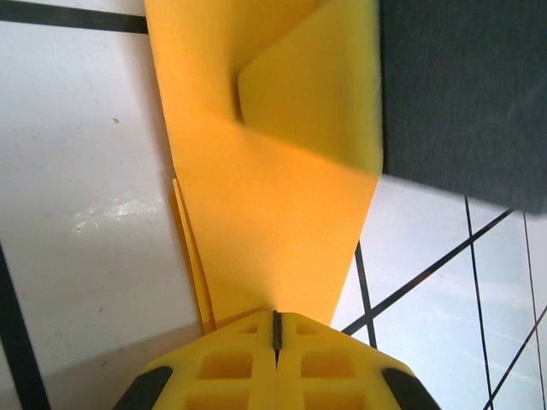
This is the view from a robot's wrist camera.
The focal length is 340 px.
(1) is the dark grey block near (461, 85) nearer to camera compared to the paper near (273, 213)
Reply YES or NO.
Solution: YES
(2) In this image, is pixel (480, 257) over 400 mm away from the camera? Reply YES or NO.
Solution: NO
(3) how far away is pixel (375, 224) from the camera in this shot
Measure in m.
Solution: about 0.131 m
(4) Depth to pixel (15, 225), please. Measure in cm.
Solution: about 6.1 cm
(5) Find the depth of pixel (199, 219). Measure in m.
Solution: about 0.084 m
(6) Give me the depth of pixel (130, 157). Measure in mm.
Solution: about 75 mm
